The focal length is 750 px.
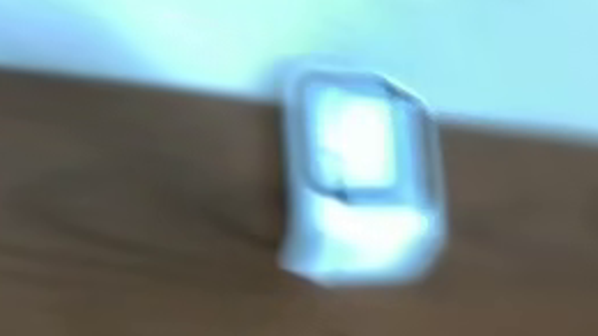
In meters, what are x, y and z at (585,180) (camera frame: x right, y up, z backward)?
(0.259, -0.012, -0.645)

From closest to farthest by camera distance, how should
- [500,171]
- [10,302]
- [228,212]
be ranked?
[10,302] < [228,212] < [500,171]

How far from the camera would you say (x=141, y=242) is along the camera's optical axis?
49.4 centimetres

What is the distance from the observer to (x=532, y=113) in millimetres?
642

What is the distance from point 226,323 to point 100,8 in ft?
0.706

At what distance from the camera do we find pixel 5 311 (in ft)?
1.475

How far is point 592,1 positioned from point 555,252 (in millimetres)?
204

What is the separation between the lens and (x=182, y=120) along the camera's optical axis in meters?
0.555

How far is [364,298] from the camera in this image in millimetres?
515

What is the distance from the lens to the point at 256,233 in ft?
1.712

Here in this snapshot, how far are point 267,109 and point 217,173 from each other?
7.4 centimetres

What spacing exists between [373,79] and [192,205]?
0.148 m

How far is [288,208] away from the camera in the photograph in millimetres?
539

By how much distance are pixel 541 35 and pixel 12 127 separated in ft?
1.238

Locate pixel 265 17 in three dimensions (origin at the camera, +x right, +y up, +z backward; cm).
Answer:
(-2.1, 10.3, -51.6)

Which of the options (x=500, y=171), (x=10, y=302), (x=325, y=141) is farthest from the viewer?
(x=500, y=171)

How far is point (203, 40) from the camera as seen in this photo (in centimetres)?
53.1

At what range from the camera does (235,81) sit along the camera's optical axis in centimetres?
57.0

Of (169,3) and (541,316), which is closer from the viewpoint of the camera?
(169,3)

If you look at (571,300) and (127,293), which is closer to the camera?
(127,293)

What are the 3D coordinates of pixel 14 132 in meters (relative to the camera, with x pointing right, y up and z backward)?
(-0.178, 0.024, -0.513)

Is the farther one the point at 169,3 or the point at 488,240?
the point at 488,240
